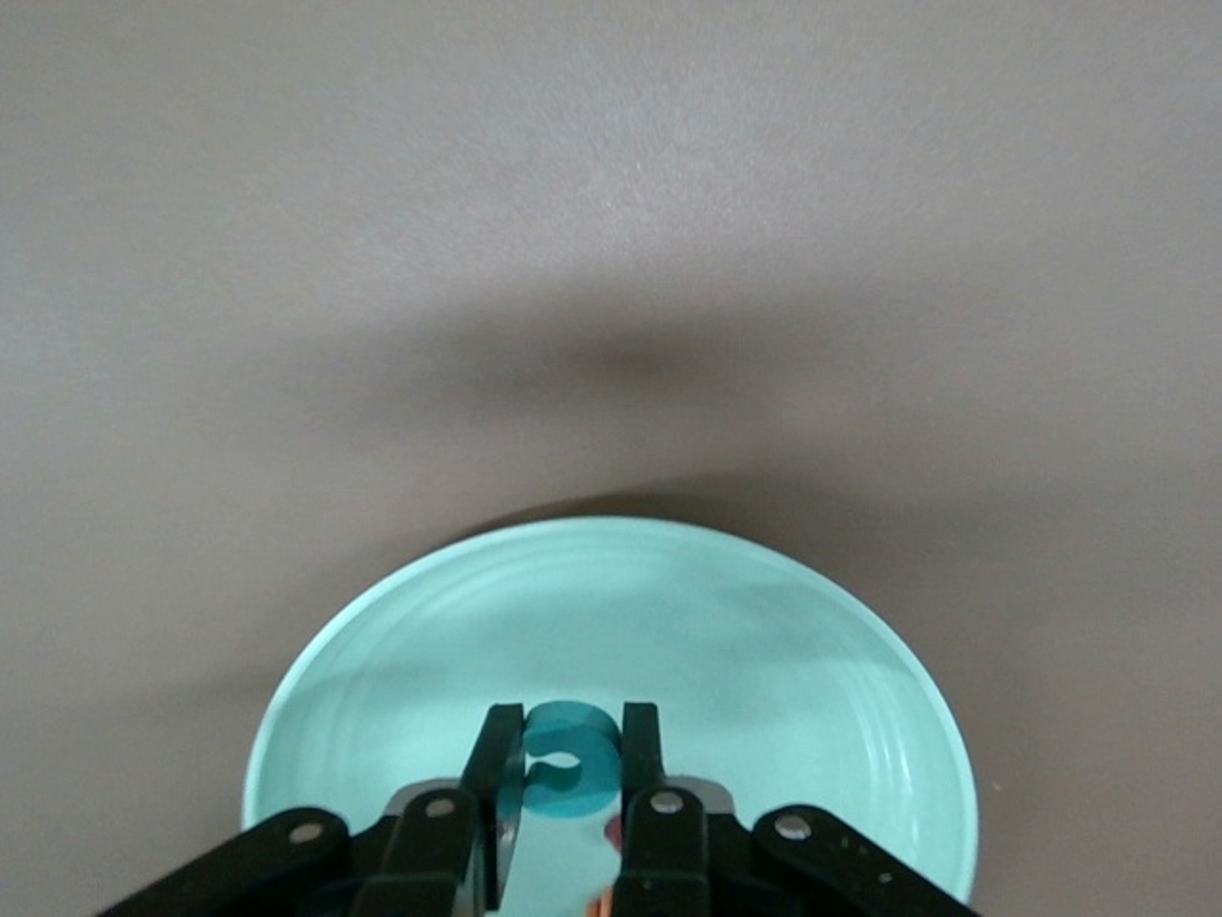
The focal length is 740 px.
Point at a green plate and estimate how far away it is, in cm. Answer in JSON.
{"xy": [791, 696], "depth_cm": 20.2}
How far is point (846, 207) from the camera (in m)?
0.178
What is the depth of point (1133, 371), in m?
0.189
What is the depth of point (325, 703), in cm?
19.4
